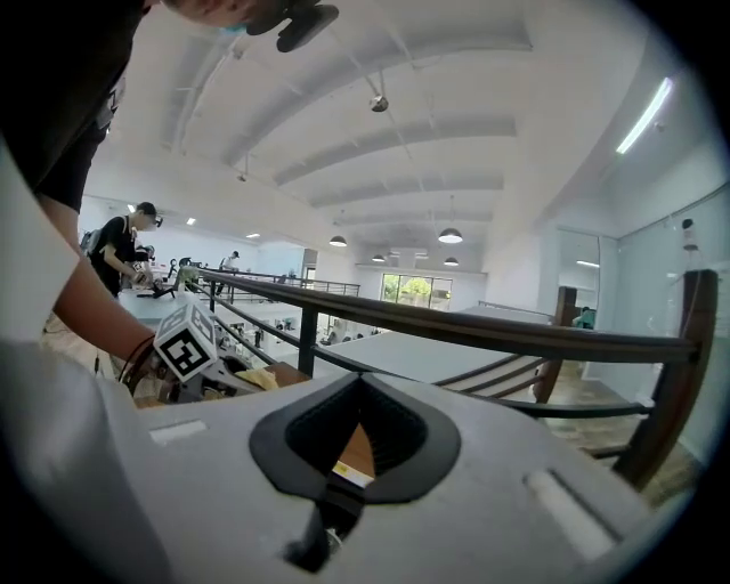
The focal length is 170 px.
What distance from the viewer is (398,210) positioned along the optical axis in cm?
482.7

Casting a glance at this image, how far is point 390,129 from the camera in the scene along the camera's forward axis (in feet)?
7.570

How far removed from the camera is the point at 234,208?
142.45 inches

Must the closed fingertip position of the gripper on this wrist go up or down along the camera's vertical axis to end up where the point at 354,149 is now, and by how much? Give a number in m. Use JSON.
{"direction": "up", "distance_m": 2.796}

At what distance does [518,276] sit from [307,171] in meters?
4.998

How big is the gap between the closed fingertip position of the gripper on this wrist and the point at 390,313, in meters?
0.382

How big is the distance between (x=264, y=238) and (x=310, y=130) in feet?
11.135

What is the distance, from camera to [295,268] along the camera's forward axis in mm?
5271

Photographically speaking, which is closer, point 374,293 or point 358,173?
point 358,173

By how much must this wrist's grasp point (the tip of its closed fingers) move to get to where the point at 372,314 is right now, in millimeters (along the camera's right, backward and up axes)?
(38, -400, -26)

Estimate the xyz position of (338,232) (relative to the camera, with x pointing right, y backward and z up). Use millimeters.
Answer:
(-834, -5825, 1947)

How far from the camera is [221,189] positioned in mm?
3266

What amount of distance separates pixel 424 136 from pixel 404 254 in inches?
152.02

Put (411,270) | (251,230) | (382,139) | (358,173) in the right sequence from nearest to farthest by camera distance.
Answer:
(382,139)
(358,173)
(251,230)
(411,270)

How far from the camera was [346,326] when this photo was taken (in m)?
7.927

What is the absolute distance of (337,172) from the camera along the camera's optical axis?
3646 millimetres

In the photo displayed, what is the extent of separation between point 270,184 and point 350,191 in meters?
2.204

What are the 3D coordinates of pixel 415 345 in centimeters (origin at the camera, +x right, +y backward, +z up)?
(61.6, -187.4, -65.8)

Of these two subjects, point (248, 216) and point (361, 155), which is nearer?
point (361, 155)

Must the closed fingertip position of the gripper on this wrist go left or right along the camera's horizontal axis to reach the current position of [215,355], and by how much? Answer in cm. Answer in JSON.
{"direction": "left", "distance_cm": 19.8}

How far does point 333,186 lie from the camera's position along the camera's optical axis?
426.5 centimetres

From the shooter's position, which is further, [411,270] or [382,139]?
[411,270]

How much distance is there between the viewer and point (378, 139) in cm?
259.1

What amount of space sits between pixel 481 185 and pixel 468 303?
3.691 meters

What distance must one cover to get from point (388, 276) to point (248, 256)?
15.201ft

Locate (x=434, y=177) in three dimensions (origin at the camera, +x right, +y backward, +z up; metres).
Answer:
(1.610, -3.309, 2.475)

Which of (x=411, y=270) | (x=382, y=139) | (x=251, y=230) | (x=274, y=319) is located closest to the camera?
(x=382, y=139)
